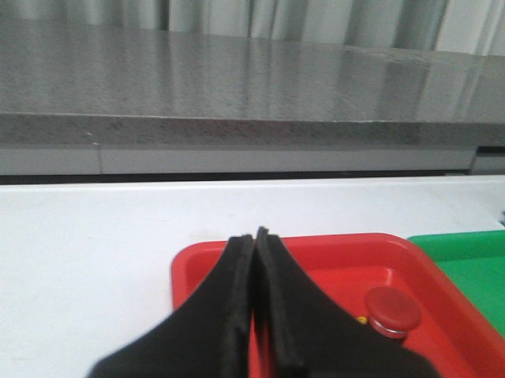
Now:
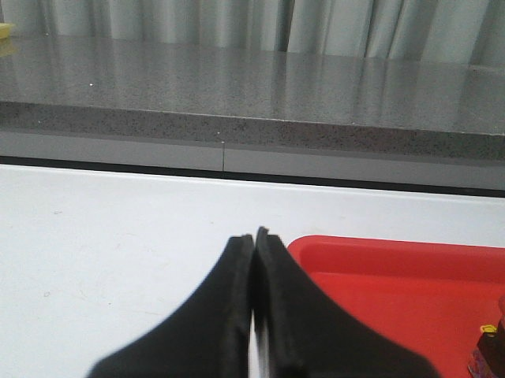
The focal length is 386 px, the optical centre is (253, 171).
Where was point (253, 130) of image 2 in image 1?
[130, 129]
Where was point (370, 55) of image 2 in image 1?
[254, 35]
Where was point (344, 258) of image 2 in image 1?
hidden
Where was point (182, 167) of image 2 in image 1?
[50, 173]
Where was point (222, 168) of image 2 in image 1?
[100, 170]
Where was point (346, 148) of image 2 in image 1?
[231, 142]
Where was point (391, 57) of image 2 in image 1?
[274, 37]
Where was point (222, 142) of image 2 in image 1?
[96, 144]
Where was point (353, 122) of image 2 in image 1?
[235, 116]
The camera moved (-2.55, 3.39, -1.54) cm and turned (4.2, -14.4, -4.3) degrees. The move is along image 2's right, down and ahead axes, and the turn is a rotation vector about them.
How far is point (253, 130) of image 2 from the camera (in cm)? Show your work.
Same point in image 1: (130, 129)
Lens distortion: small
With the camera's turn undone = (130, 129) rotated by (-4.2, 14.4, 4.3) degrees = (233, 154)
Parallax in y = 154 − 130 = 24 px
Pixels from centre = 154 − 171 = -17 px
Depth = (focal length × move down − pixels from centre × move ahead) ÷ parallax = (386 × 3.39 − (-17) × (-1.54)) ÷ 24 = (1308.54 − 26.18) ÷ 24 = 1282.36 ÷ 24 = 53.4 cm
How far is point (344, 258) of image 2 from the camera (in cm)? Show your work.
Same point in image 1: hidden, so can't triangulate
Depth ≈ 39.2 cm
